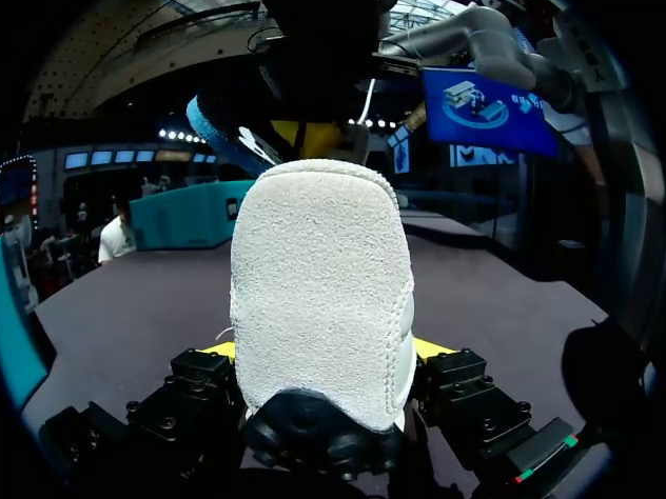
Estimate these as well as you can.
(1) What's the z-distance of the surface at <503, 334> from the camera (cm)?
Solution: approximately 14.7 centimeters
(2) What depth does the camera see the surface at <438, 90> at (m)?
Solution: approximately 1.200 meters
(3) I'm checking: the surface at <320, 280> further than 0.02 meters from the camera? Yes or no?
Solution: yes
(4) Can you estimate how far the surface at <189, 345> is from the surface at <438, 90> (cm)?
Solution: approximately 188.2 centimeters
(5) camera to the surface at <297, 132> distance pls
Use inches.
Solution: approximately 4.9 inches
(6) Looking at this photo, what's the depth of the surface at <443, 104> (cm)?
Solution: approximately 122.4 centimeters
